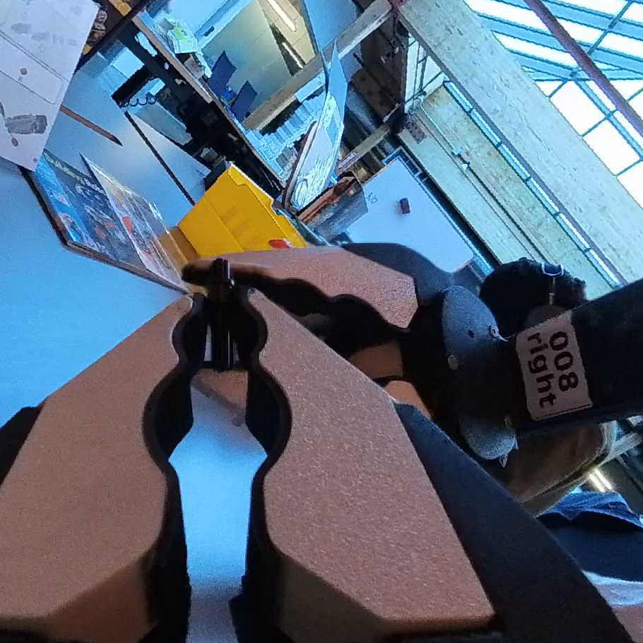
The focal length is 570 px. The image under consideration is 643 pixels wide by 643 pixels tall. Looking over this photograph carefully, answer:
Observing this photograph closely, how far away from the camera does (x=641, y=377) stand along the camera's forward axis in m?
0.217

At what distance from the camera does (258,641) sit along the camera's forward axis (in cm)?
25.3

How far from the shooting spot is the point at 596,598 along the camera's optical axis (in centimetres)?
7.1

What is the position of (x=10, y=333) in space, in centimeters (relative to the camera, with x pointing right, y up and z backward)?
(-15.3, -0.6, -25.7)

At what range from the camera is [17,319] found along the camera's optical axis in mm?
269

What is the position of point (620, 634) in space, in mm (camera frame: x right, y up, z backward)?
(32, -34, -67)

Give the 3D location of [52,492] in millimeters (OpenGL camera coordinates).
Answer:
(-38, -24, -73)

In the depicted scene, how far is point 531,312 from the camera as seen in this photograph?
1.263ft

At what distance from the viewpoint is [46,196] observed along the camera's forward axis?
15.34 inches

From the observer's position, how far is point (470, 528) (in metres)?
0.077

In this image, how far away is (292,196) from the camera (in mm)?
1491

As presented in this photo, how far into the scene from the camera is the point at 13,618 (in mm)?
58
